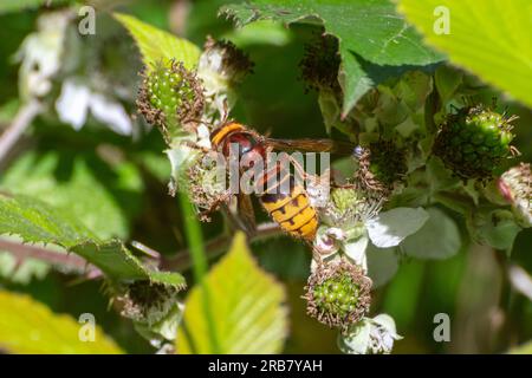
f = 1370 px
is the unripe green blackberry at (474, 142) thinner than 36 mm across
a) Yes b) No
a) Yes
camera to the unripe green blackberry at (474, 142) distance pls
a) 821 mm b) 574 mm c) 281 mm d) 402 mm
c) 281 mm
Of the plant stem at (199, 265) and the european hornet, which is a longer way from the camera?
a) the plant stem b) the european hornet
b) the european hornet
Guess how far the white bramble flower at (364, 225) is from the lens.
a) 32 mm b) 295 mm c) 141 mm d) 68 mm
b) 295 mm
